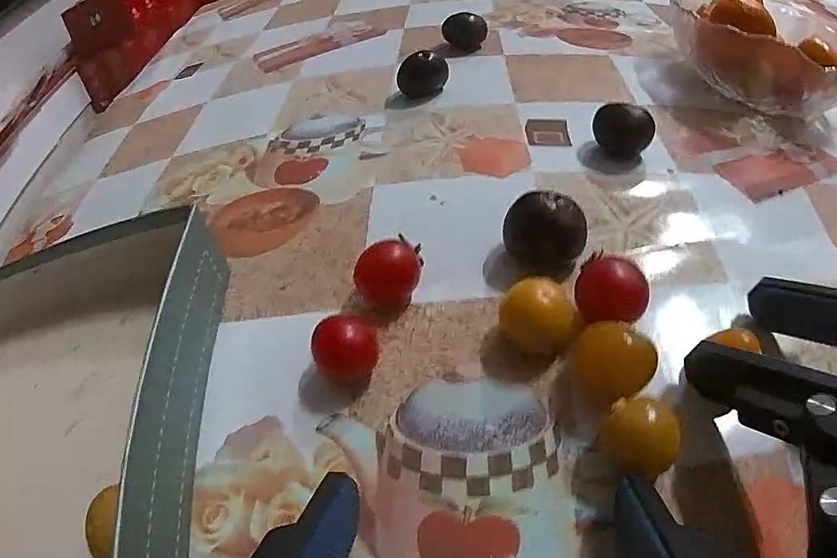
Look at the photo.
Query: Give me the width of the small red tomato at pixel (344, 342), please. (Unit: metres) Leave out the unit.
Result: 0.019
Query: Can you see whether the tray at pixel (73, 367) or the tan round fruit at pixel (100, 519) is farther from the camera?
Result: tray
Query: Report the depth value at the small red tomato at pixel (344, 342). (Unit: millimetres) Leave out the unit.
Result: 134
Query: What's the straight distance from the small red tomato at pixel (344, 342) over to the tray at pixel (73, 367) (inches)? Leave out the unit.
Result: 5.1
